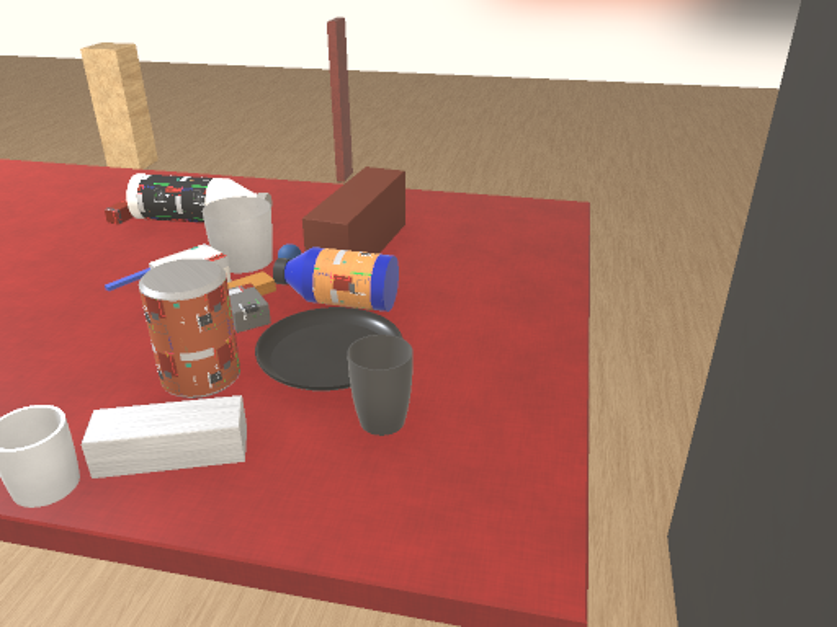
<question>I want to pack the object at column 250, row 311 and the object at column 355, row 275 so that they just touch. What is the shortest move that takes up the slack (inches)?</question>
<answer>0.9</answer>
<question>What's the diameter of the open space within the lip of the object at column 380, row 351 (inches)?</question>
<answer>2.0</answer>
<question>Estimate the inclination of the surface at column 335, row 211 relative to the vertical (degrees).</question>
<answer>90</answer>
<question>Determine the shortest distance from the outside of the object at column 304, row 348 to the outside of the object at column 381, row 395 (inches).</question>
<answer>0.8</answer>
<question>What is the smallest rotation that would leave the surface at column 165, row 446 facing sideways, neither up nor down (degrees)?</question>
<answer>0</answer>
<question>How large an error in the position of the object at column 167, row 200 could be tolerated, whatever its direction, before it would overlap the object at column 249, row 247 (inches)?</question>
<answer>1.4</answer>
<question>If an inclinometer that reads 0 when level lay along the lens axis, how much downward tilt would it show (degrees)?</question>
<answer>30</answer>
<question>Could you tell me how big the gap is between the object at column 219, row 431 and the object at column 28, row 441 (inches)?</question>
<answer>0.3</answer>
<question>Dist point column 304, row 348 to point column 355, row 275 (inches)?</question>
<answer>3.9</answer>
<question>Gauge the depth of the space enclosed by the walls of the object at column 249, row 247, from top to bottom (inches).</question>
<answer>2.7</answer>
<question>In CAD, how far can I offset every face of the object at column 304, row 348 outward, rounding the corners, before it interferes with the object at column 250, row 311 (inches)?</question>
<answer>0.9</answer>
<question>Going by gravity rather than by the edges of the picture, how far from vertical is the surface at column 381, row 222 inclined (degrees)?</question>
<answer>0</answer>
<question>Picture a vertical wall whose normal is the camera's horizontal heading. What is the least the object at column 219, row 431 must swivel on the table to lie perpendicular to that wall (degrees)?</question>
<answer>81</answer>
